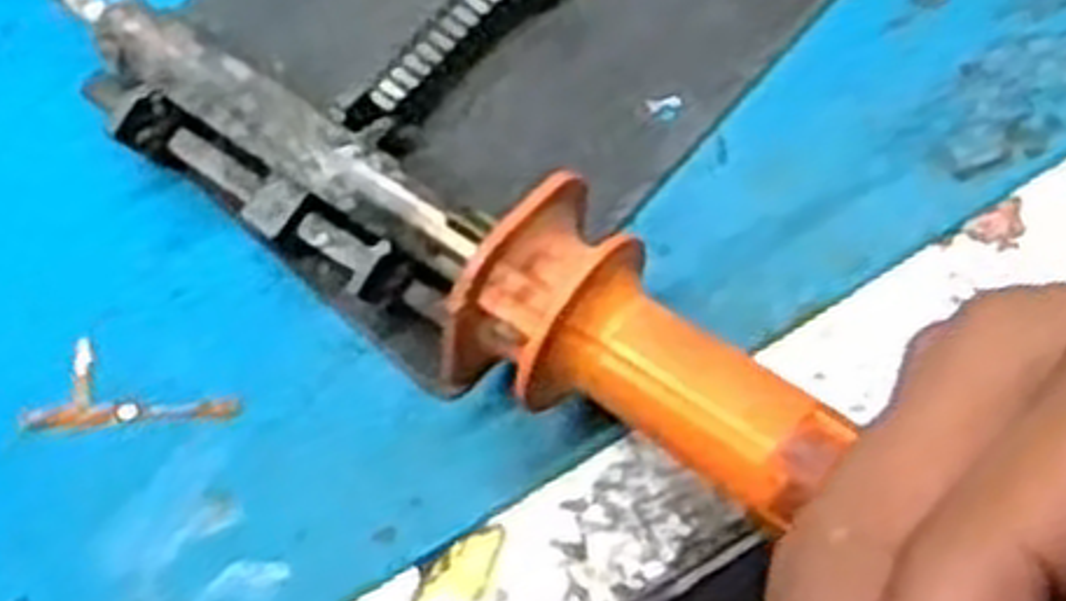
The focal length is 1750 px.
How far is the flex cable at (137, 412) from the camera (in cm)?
27.6
